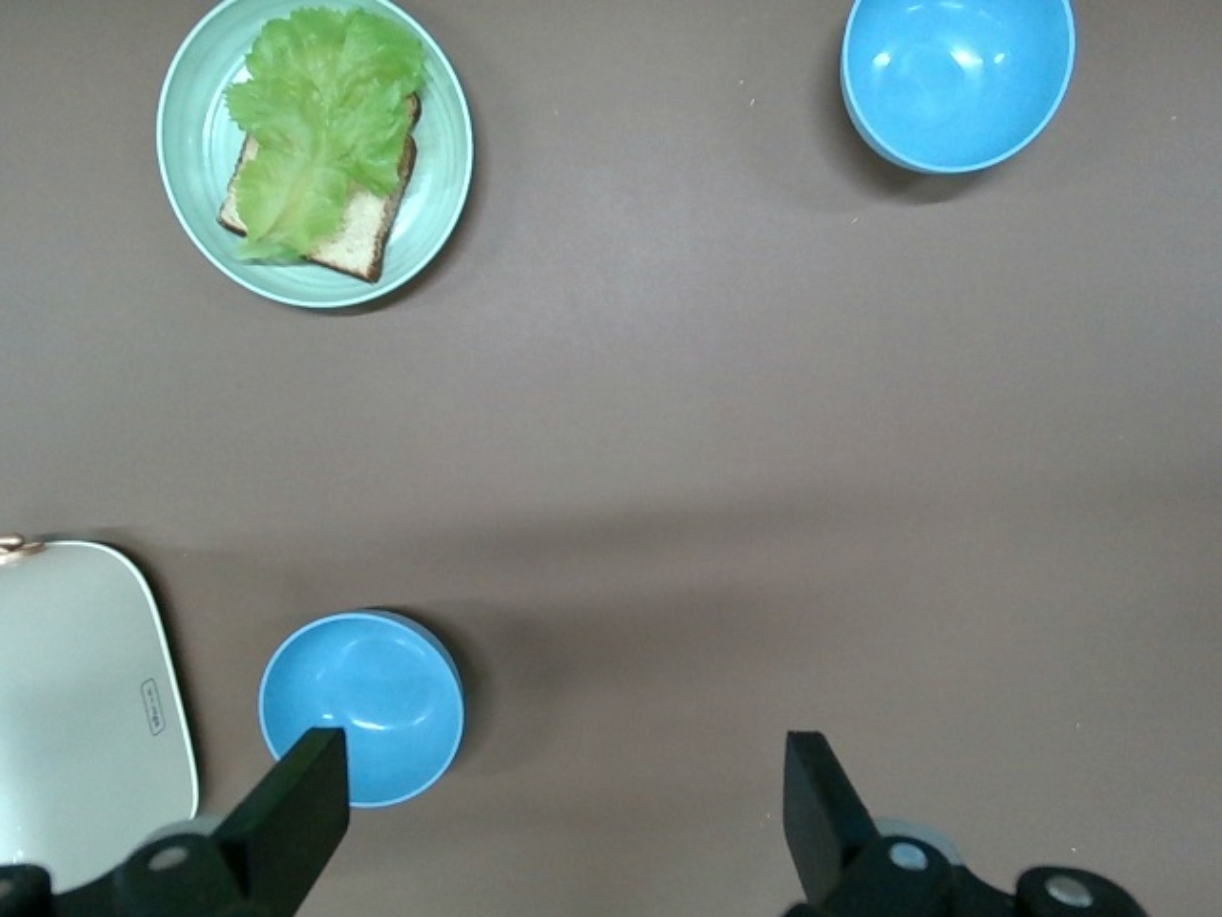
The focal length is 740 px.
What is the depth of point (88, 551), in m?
0.513
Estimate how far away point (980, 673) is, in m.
0.533
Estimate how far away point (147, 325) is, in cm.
50.8
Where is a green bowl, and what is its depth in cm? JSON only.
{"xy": [197, 134], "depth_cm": 47.9}
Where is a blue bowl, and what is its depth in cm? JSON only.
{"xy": [371, 673], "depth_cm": 52.7}
